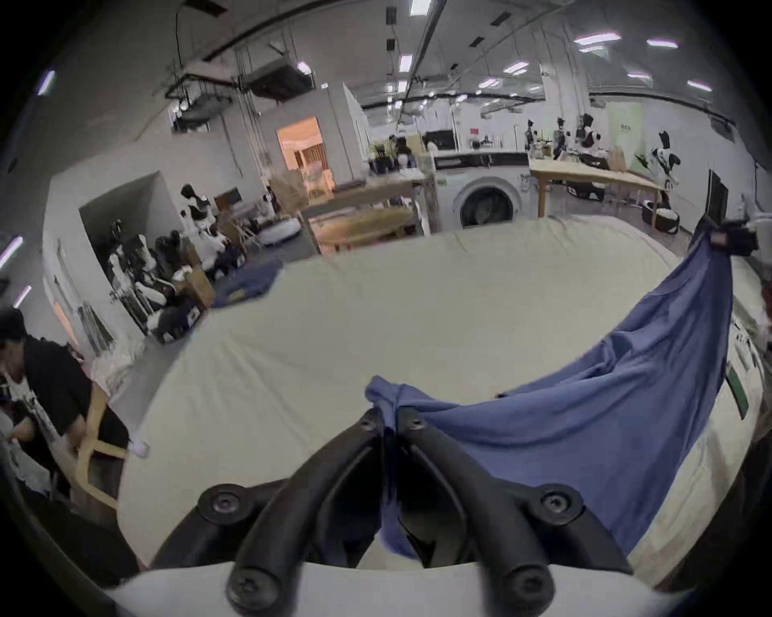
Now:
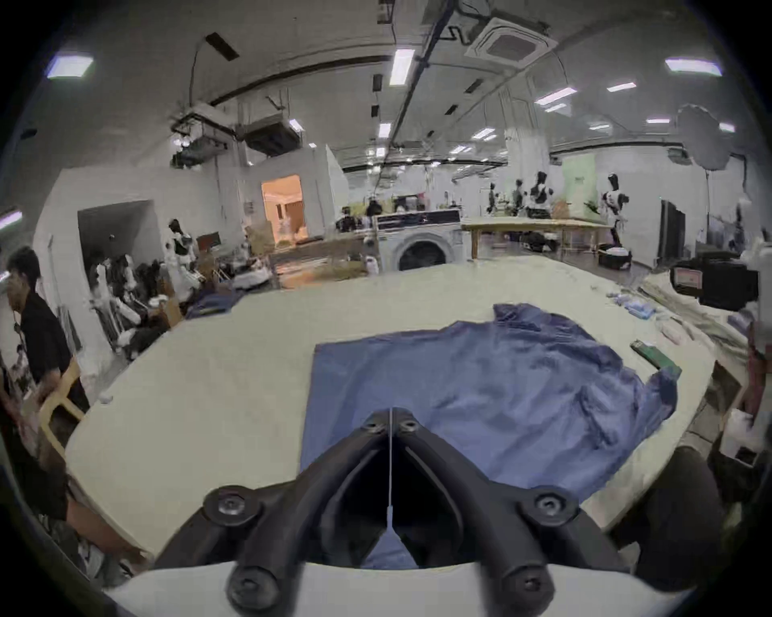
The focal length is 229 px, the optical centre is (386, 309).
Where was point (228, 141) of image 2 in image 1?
[232, 94]
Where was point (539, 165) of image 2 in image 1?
[580, 106]
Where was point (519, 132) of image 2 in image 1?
[556, 69]
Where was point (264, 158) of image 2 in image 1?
[275, 105]
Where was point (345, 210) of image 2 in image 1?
[378, 150]
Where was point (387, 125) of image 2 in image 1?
[408, 59]
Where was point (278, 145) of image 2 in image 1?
[287, 89]
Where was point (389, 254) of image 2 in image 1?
[449, 201]
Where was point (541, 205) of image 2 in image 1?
[589, 150]
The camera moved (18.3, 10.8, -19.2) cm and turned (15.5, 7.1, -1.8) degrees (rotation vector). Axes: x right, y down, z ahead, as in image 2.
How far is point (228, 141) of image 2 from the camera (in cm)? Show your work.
In image 1: (232, 94)
Lens distortion: too large to triangulate
Depth by eye: about 383.7 cm
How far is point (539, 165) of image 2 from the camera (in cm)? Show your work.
In image 1: (580, 106)
Lens distortion: too large to triangulate
Depth by eye: about 462.8 cm
